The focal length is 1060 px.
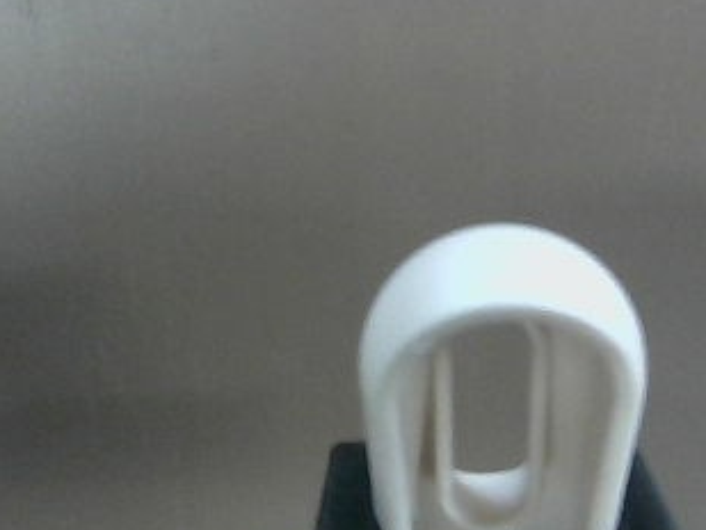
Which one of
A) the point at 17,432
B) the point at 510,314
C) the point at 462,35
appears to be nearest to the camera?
the point at 510,314

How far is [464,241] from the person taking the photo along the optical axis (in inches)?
5.31

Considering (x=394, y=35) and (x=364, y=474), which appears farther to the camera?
(x=394, y=35)

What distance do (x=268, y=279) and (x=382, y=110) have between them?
4.8 cm

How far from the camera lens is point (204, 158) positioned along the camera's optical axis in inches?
9.61

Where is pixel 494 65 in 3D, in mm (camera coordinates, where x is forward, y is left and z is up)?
(236, -32, 45)

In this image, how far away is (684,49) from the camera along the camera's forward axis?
0.233m

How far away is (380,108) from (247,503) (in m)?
0.102

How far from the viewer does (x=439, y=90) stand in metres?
0.238

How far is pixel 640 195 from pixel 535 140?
2.7 centimetres

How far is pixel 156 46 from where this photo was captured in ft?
0.785

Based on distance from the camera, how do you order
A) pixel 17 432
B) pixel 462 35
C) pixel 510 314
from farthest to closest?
pixel 17 432, pixel 462 35, pixel 510 314

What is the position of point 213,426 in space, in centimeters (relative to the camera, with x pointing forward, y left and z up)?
(25.7, 3.4, -3.9)

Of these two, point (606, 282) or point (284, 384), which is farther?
point (284, 384)

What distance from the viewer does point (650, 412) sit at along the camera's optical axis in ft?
0.822

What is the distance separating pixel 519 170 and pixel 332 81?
4.7 cm

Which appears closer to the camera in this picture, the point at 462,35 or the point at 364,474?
the point at 364,474

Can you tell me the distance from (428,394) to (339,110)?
115mm

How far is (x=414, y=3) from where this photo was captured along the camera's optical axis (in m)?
0.234

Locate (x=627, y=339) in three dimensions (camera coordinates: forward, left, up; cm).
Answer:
(13.1, -3.4, -0.9)

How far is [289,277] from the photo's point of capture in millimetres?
249

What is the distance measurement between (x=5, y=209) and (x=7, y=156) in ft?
0.040

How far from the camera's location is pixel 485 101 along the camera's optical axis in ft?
0.780
